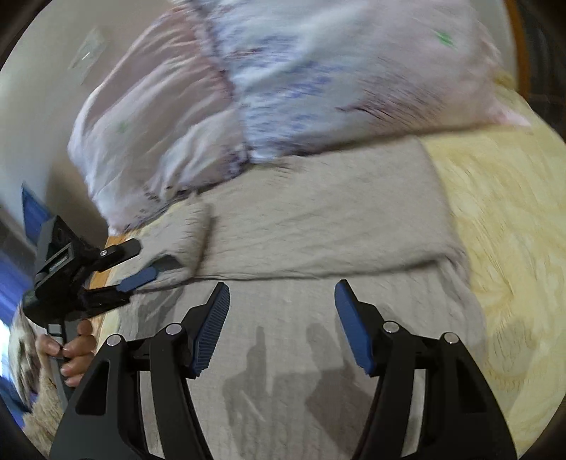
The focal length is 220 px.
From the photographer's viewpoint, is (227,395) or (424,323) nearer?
(424,323)

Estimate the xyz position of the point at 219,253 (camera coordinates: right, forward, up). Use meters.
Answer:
(-0.077, 0.254, -0.027)

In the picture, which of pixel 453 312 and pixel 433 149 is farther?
pixel 433 149

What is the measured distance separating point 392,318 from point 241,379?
0.424ft

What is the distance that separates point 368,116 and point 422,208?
131 millimetres

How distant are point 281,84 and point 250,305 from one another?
25.4 cm

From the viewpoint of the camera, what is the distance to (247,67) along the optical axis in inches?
9.08

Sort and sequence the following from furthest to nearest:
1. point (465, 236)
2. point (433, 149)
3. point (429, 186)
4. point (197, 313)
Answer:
point (433, 149)
point (429, 186)
point (465, 236)
point (197, 313)

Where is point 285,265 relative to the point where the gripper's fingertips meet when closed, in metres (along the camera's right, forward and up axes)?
(0.001, 0.072, 0.004)

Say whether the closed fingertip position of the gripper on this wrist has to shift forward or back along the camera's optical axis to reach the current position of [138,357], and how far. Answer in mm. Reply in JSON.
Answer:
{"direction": "back", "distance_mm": 70}

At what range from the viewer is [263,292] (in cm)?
19.6

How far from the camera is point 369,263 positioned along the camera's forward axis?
0.165m

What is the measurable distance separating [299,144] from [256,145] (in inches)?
2.58

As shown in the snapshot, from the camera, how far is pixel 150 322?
9.29 inches

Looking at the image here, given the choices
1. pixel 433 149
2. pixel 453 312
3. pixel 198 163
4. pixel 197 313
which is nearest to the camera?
pixel 197 313

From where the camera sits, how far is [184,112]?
0.979 feet

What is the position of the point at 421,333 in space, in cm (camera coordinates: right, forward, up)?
(9.4, 11.4, -6.9)

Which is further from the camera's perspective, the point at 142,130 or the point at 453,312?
the point at 142,130

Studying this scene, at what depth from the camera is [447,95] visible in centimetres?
16.3

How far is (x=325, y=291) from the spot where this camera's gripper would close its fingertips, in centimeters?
5.4

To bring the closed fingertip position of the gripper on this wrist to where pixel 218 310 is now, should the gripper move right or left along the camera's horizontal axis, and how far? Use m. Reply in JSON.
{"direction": "left", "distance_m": 0.032}

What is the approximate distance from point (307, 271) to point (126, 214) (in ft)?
1.570

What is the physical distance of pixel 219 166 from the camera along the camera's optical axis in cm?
34.8

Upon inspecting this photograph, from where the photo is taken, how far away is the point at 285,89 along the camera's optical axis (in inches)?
9.03

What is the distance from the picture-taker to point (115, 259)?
0.564 ft

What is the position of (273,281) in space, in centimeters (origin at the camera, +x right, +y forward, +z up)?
(-0.8, 19.7, -4.7)

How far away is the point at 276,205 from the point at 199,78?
246 millimetres
